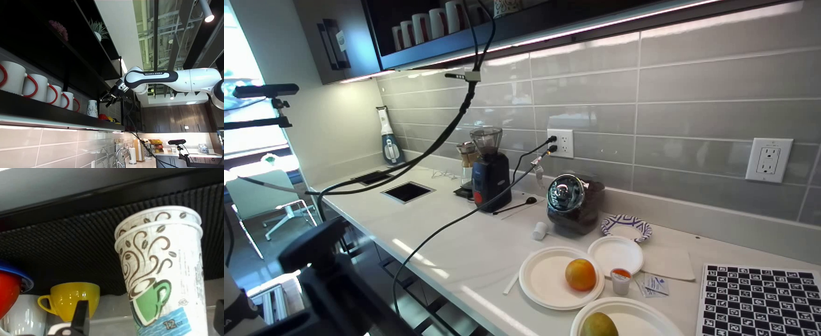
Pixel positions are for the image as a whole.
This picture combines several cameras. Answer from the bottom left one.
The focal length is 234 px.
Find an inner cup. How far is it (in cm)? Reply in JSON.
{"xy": [156, 218], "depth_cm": 20.3}
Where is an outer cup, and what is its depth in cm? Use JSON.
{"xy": [187, 285], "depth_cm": 19.7}
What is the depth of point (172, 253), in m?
0.198
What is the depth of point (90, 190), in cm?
18.0
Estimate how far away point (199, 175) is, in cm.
17.0
